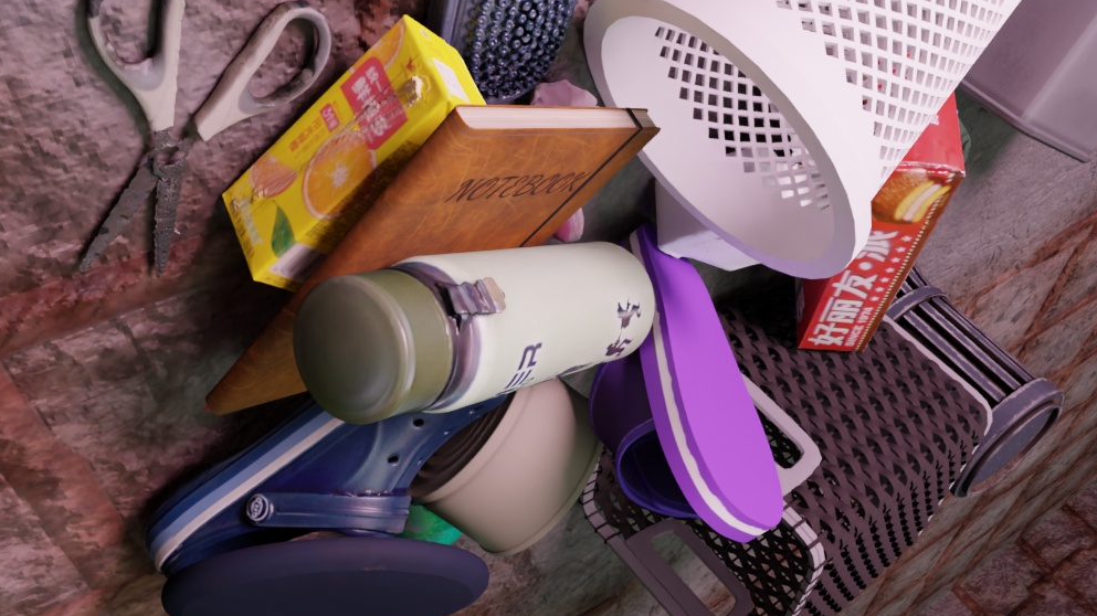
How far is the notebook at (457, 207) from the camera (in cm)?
55.0
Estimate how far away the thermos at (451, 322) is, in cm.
52.9
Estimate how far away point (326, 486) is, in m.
0.575
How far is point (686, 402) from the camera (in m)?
0.628
